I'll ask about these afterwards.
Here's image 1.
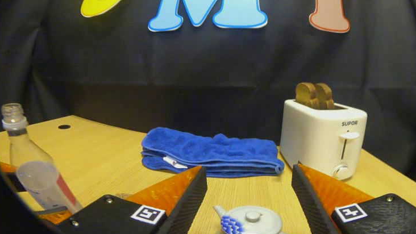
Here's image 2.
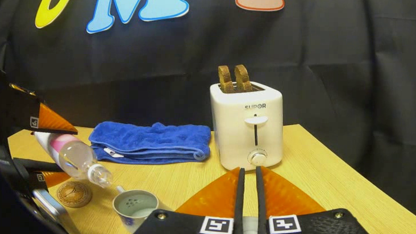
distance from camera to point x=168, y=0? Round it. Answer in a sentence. The estimated depth of point x=168, y=0 from the camera is 42 centimeters.
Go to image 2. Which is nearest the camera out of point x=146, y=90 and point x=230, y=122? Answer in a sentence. Between point x=146, y=90 and point x=230, y=122, the one closer to the camera is point x=230, y=122.
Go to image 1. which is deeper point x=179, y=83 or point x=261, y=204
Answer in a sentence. Between point x=179, y=83 and point x=261, y=204, the more distant from the lens is point x=179, y=83.
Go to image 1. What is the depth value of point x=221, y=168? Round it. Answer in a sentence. The camera's distance to point x=221, y=168 comes out to 37 centimeters.
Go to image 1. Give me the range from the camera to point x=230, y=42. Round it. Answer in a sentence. The estimated depth of point x=230, y=42 from the camera is 46 centimeters.
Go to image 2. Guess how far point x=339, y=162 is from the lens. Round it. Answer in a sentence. The photo places point x=339, y=162 at a depth of 29 centimeters.
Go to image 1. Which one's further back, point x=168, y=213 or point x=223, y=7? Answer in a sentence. Comparing point x=168, y=213 with point x=223, y=7, the object at greater depth is point x=223, y=7.
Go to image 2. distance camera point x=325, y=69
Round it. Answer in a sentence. The distance from the camera to point x=325, y=69 is 45 centimeters.
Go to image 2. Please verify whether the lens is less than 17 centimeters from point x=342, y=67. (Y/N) N
